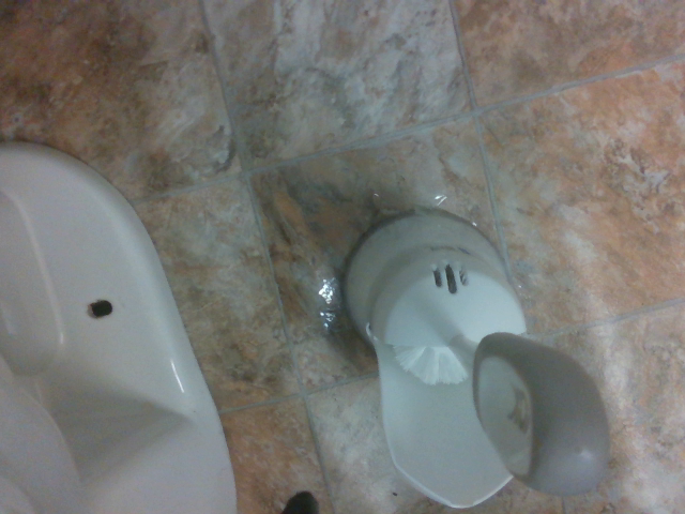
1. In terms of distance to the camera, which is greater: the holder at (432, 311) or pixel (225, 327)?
pixel (225, 327)
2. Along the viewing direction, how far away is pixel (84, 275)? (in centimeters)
52.4cm
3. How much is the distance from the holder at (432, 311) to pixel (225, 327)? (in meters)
0.236m
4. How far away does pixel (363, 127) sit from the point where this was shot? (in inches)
20.6in
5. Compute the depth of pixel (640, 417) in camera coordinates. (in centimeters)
54.8cm
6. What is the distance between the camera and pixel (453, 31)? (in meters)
0.513m
